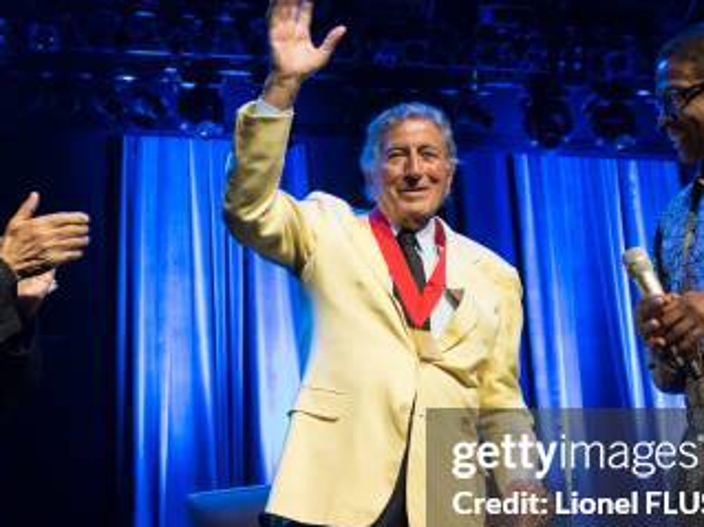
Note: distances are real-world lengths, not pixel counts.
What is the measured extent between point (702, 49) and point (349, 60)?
3626mm

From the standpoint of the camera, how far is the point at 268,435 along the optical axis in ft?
18.1

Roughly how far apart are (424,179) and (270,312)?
3.69 metres

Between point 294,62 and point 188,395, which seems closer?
point 294,62

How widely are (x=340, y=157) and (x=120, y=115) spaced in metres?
1.31

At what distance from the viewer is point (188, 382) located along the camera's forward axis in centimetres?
553

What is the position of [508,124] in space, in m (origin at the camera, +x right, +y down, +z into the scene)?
(0.95, -0.84, 6.38)

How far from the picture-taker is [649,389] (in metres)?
6.10

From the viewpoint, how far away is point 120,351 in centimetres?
540

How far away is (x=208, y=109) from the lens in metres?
5.41

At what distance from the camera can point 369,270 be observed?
205 cm

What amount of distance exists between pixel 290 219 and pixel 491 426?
60cm

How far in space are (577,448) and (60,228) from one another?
1.15m

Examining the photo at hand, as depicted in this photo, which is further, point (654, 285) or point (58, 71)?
point (58, 71)

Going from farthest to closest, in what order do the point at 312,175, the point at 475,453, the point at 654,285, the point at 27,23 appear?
1. the point at 312,175
2. the point at 27,23
3. the point at 475,453
4. the point at 654,285

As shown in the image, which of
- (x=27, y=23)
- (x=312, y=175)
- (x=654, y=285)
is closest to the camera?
(x=654, y=285)

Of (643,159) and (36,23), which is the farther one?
(643,159)

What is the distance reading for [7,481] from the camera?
501 centimetres

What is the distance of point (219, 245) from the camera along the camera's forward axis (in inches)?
231

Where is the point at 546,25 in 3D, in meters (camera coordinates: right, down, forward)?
(0.99, -1.22, 5.43)

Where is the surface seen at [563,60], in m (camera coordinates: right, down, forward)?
(1.10, -1.05, 5.49)

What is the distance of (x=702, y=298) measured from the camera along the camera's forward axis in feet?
5.19

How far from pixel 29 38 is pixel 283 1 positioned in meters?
3.52
